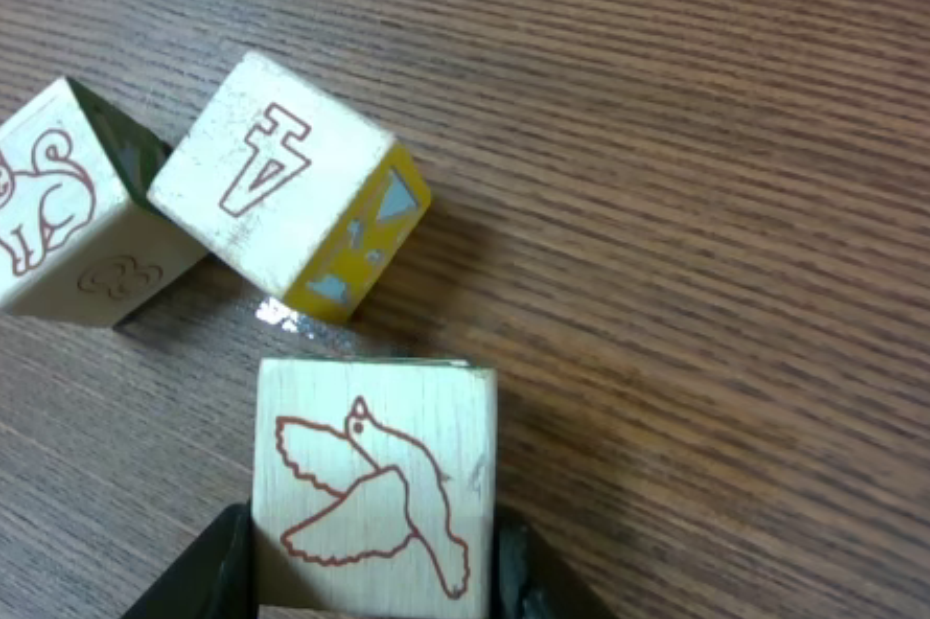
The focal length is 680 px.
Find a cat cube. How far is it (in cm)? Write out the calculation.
Location: (49, 203)
Edges: (1, 125), (142, 302)
Size in the image = √((142 - 1)² + (302 - 125)²) = 226 px
True size ≈ 4.0 cm
Depth = focal length × true size / size in the image = 680 × 4.0 / 226 = 12.0 cm
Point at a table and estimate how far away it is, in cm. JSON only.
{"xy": [799, 166], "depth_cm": 11.0}
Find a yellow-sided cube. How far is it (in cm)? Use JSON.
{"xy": [301, 191], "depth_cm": 9.9}
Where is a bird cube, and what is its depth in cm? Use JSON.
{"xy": [377, 484], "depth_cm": 8.1}
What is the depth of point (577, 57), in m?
0.123
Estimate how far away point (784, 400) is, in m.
0.106
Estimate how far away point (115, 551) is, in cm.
13.2
